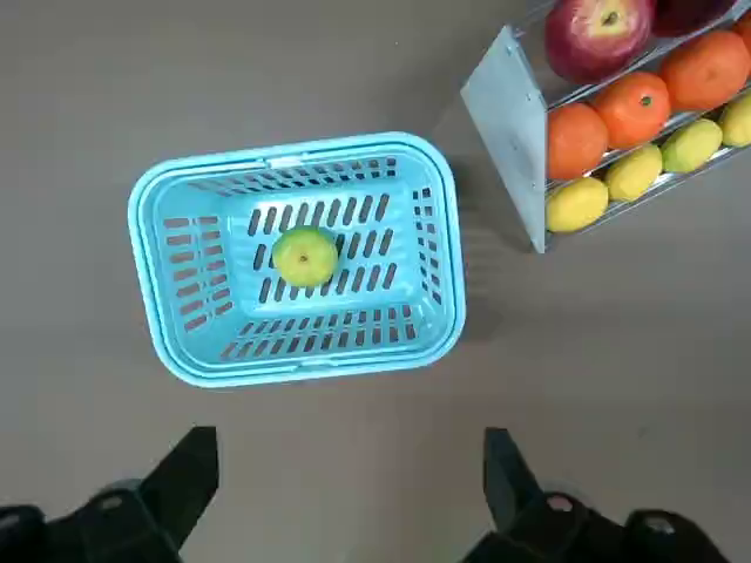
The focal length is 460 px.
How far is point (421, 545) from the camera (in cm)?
69.7
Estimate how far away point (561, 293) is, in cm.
62.9
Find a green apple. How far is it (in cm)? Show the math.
Pixel: (306, 257)
Opposite edges: (272, 256), (337, 256)
Apparent size = 337 - 272 = 65 px
True size ≈ 8.0 cm
Distance from the camera = focal length * true size / apparent size = 460 * 8.0 / 65 = 56.6 cm
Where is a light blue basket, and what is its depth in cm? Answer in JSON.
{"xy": [230, 325], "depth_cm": 58.9}
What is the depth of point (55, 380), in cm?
66.2
